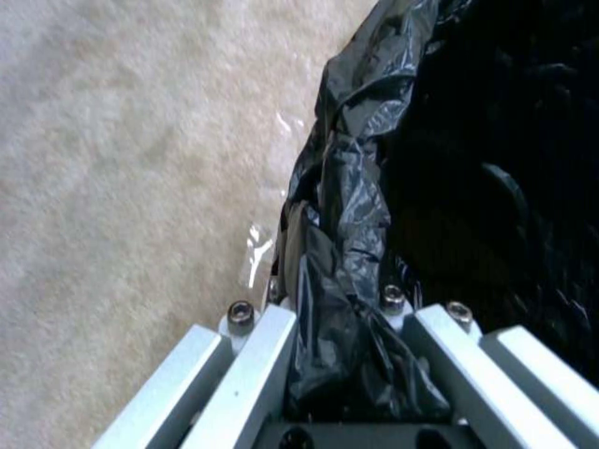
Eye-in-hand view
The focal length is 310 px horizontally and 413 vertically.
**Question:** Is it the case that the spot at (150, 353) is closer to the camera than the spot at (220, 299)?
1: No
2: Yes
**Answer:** 2: Yes

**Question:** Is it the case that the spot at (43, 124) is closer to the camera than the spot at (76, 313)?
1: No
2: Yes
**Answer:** 1: No

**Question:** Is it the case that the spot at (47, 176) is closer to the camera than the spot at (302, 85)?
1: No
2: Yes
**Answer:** 2: Yes

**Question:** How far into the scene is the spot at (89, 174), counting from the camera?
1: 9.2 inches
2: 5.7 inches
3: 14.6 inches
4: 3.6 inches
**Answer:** 3: 14.6 inches

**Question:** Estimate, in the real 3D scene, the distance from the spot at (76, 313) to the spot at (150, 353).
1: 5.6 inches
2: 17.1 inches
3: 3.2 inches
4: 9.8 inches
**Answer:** 3: 3.2 inches

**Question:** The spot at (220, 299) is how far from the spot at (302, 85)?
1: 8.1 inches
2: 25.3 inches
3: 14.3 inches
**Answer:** 3: 14.3 inches

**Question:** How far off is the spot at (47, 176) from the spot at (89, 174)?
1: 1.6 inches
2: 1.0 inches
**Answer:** 1: 1.6 inches

